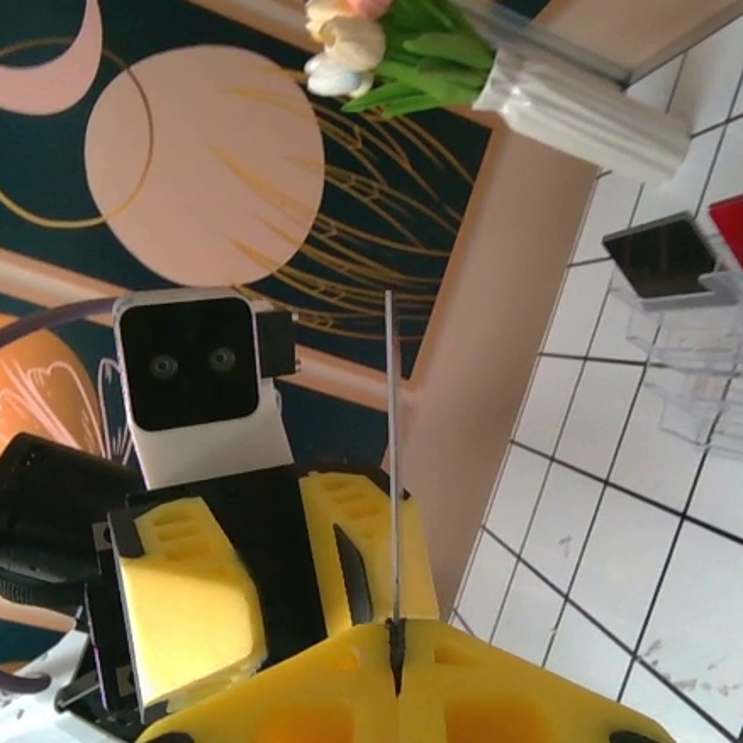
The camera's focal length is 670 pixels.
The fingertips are 27.3cm off the table.
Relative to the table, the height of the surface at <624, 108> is 6.5cm.
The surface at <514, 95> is 15.8cm above the table.
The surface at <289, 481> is 27.9cm above the table.
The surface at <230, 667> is 28.9cm above the table.
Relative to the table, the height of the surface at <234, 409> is 30.2cm.
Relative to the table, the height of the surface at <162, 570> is 30.8cm.
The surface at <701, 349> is 0.0cm above the table.
